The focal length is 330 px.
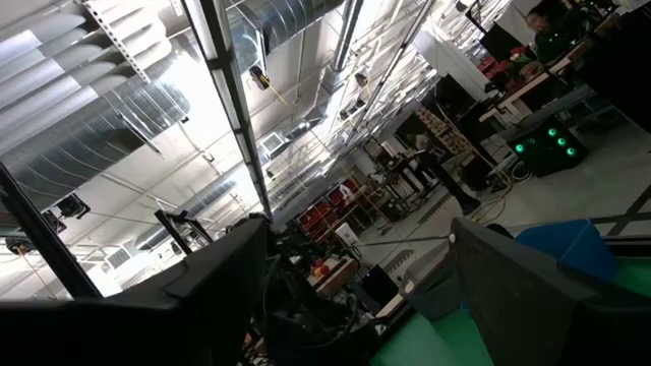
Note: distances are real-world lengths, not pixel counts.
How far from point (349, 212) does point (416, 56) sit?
252.9 centimetres

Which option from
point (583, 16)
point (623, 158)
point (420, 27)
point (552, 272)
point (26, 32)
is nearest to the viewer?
point (552, 272)

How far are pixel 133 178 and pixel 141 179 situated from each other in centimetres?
12.4

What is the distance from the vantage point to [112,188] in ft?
11.99

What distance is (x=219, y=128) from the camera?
13.560 feet

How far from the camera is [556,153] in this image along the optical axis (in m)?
3.00

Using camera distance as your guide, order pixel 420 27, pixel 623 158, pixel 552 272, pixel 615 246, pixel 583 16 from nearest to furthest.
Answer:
pixel 552 272
pixel 615 246
pixel 623 158
pixel 583 16
pixel 420 27

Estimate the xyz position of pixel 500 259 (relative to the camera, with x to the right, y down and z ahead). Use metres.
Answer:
(0.043, 0.019, 0.080)

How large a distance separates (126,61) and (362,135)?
3.44 m

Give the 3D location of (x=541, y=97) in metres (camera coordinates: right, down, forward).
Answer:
(2.110, -0.820, 3.179)

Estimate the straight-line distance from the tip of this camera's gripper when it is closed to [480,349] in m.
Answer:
0.50

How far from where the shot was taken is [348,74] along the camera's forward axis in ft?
16.01

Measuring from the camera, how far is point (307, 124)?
16.585 feet

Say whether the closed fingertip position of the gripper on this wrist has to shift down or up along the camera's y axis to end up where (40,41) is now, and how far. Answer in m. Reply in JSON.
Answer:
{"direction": "up", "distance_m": 0.767}

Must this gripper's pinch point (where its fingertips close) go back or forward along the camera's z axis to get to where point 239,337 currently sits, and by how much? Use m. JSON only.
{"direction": "back", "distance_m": 0.029}

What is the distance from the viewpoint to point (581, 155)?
2900mm

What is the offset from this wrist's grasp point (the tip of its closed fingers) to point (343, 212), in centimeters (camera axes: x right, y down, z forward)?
(27.2, 45.5, 486.3)

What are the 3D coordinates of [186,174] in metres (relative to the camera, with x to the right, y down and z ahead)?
(-1.865, -0.097, 4.458)

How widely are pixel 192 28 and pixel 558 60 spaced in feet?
9.45

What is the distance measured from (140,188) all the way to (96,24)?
2515mm

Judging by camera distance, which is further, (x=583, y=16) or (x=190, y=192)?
(x=190, y=192)

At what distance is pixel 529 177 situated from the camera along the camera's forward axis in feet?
11.38

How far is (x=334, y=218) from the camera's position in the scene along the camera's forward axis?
4.97 m

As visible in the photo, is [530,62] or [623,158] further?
[530,62]

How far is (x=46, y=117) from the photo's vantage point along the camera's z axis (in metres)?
1.98

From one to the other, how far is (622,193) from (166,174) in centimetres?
439.5

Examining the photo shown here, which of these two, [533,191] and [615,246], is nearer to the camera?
[615,246]
